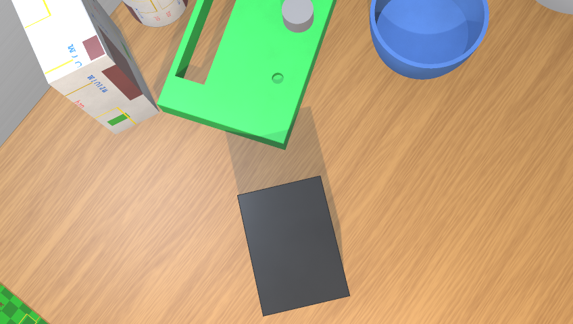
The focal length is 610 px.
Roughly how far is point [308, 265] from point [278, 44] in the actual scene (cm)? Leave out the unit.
23.5

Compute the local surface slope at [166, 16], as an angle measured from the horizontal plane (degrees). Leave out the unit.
90

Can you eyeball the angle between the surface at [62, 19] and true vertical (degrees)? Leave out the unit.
90

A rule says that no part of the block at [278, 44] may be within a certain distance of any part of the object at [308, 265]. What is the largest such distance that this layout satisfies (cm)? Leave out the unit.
5.1

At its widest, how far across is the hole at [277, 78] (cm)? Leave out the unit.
1.2

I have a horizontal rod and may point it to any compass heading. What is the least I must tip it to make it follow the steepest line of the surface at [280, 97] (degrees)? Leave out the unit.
0

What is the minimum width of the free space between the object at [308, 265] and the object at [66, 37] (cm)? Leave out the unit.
14.0

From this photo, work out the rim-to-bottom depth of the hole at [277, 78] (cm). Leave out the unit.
0.7

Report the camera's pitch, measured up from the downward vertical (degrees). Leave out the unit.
12

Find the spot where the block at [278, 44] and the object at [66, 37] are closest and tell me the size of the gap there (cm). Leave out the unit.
0.4

